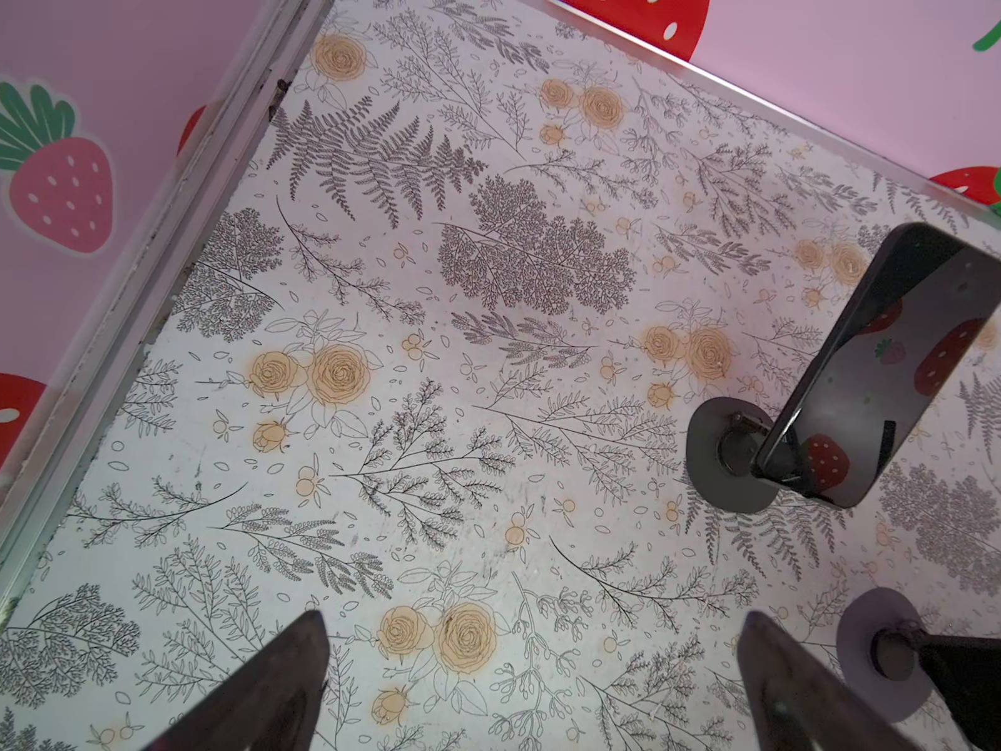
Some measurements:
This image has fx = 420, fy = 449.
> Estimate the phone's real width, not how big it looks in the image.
That'd be about 0.070 metres.
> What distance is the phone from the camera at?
About 0.217 metres from the camera.
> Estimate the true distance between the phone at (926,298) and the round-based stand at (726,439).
Approximately 0.140 metres.
